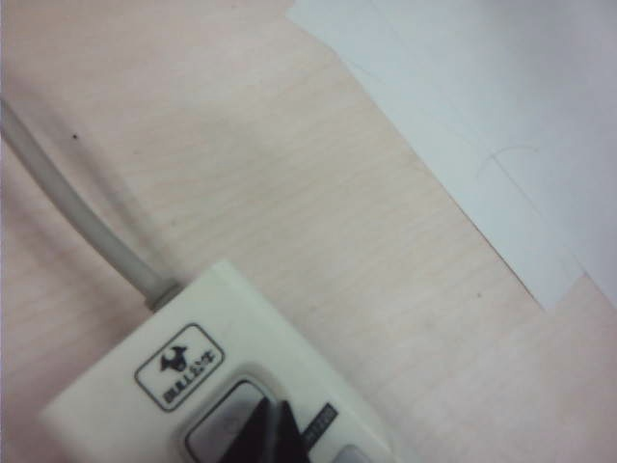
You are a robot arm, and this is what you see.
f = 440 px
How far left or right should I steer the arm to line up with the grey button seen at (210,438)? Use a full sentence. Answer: Measured left/right from the fingertips, the grey button seen at (210,438) sits 1.5 cm to the left.
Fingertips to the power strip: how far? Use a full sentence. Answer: The power strip is located 2.4 cm from the end effector's fingertips.
